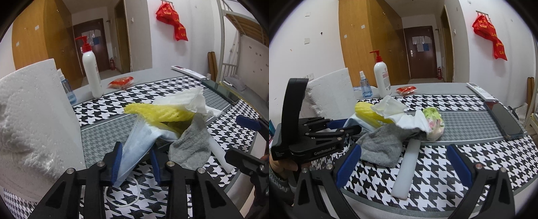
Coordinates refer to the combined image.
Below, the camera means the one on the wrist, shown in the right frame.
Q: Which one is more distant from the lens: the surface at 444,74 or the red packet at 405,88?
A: the surface at 444,74
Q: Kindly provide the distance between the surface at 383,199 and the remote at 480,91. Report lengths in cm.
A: 43.4 cm
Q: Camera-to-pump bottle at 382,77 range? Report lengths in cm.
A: 37.9 cm
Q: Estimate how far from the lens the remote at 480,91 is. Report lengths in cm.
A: 31.0 cm
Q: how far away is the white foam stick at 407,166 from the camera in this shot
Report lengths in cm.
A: 14.1 cm
